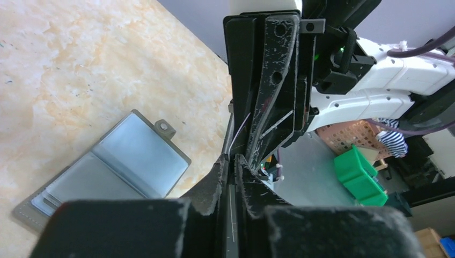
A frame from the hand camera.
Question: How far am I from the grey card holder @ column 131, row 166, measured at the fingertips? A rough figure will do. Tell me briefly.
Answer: 16 cm.

